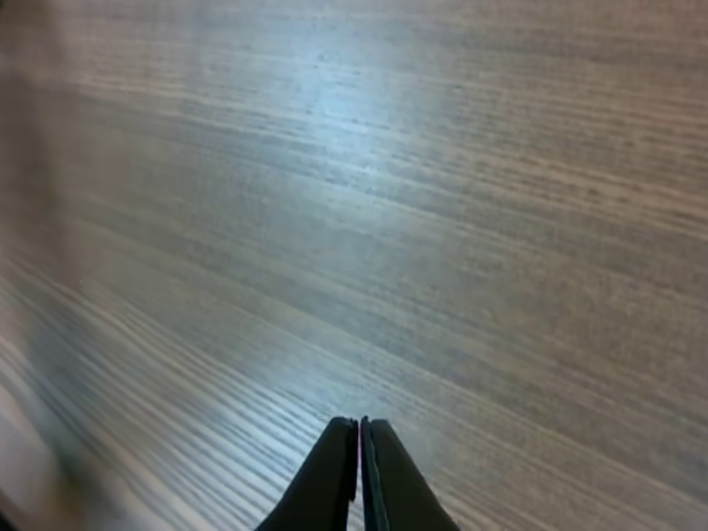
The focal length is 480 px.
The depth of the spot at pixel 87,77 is 32 cm.
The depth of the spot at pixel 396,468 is 7 cm.
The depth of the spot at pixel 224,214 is 26 cm.
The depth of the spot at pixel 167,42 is 28 cm.
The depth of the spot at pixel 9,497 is 39 cm.
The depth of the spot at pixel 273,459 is 25 cm.
